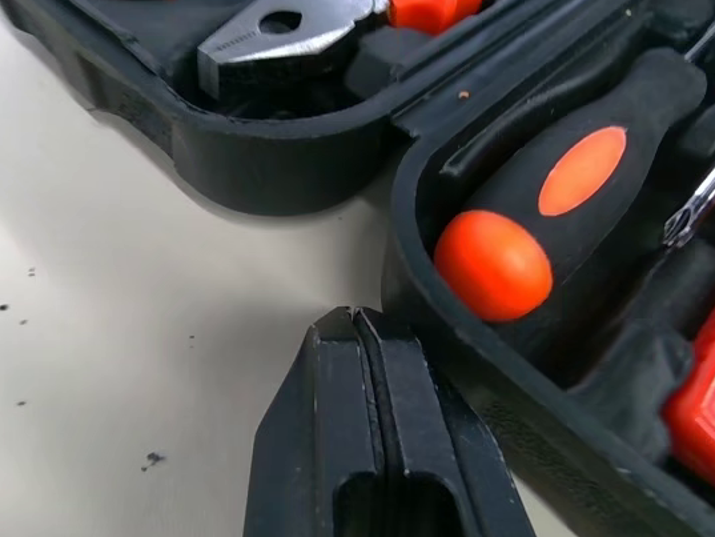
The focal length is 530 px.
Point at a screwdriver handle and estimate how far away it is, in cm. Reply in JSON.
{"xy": [561, 193], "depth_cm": 9.3}
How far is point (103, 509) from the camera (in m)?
0.087
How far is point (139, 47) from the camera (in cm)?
10.5
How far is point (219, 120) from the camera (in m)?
0.094
